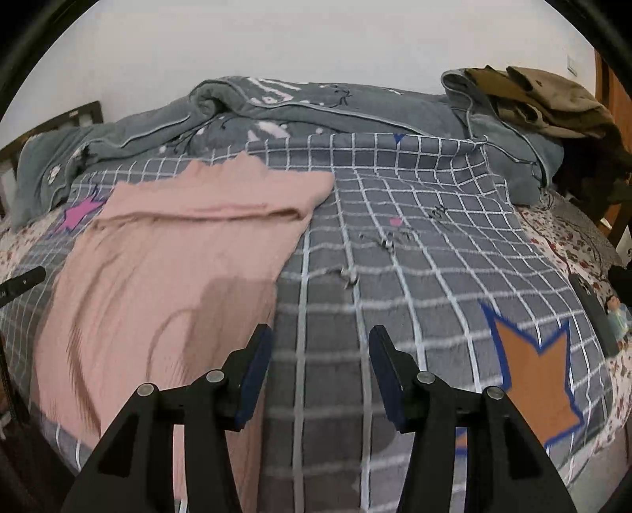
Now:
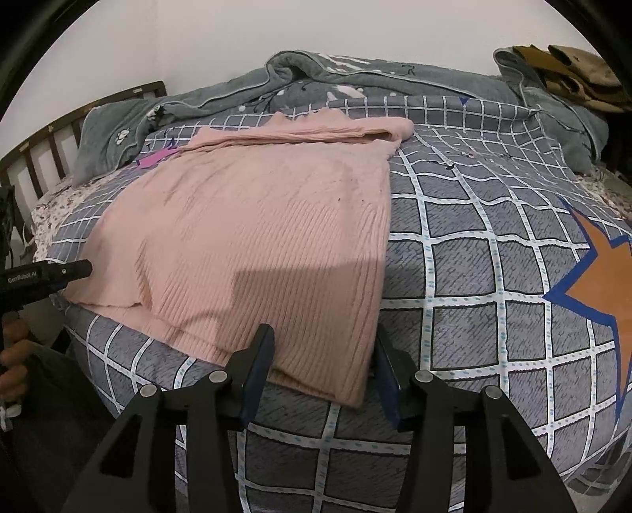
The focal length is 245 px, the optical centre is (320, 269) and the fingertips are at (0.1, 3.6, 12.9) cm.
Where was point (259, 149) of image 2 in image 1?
[163, 231]
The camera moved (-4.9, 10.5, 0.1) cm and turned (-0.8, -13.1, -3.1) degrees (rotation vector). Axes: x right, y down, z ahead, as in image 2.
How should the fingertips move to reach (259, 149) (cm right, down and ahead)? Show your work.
Match in image 1: (163, 231)
Lens distortion: too large to triangulate
Depth ≈ 28.1 cm
Right of the camera ≈ -7.8 cm
Down from the camera ≈ -15.4 cm
Offset = (right, down, depth) - fingertips = (-7.8, -15.4, 28.1) - (0.1, 3.6, 12.9) = (-7.9, -19.0, 15.2) cm
Between the fingers? no
